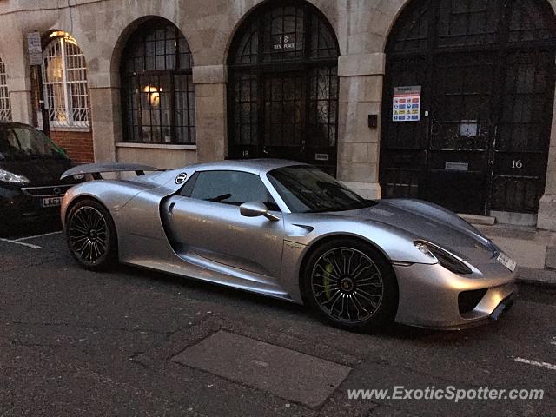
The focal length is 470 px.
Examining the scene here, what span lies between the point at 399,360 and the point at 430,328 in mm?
396

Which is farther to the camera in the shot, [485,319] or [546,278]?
[546,278]

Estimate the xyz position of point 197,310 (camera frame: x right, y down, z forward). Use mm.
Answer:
(-722, 917, 4227)

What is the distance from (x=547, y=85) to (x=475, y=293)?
5405 millimetres

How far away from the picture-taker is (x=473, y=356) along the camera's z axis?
3449mm

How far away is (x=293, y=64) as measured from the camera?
9.59 meters

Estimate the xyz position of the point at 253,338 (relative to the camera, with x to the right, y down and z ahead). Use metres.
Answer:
(-0.19, 1.01, 3.67)

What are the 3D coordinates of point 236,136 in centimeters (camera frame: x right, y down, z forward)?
(-95, -164, 1079)

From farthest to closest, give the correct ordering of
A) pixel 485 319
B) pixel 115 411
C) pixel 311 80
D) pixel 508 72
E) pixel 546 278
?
pixel 311 80 → pixel 508 72 → pixel 546 278 → pixel 485 319 → pixel 115 411

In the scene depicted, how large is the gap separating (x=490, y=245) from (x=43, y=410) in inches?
145

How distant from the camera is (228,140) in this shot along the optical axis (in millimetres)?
10828

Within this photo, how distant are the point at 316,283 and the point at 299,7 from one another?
7.33 m

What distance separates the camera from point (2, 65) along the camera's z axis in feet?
49.4

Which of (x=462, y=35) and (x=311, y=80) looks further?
(x=311, y=80)

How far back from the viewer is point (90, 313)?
163 inches

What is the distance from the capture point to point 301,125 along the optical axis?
9695 millimetres

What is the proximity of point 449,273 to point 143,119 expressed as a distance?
10.5m

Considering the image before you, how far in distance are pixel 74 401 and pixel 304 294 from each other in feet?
6.37

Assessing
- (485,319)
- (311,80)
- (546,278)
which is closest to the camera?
(485,319)

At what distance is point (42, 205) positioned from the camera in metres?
7.13

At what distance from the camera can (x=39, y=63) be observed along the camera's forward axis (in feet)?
32.3

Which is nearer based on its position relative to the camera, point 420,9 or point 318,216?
point 318,216

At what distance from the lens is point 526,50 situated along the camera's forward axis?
7516 mm
